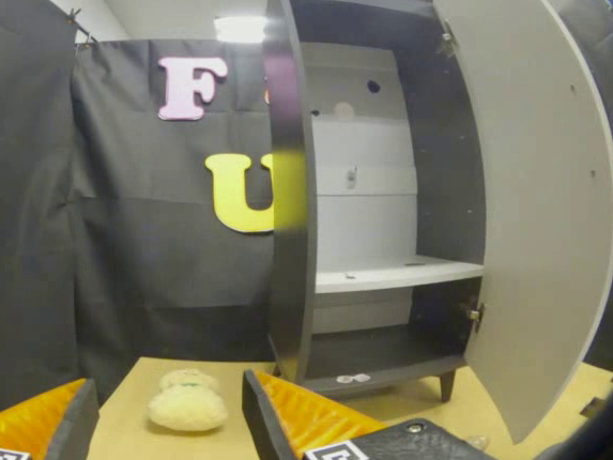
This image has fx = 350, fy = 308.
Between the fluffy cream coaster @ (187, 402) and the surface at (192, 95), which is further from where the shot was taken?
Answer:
The surface at (192, 95)
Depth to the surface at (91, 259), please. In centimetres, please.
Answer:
About 100.2 centimetres
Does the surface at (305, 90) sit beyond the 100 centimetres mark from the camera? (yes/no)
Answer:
No
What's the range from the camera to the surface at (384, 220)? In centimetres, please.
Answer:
About 88.8 centimetres
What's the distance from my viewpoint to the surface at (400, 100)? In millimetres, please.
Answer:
About 907 millimetres
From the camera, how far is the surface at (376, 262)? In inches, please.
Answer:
About 31.7 inches
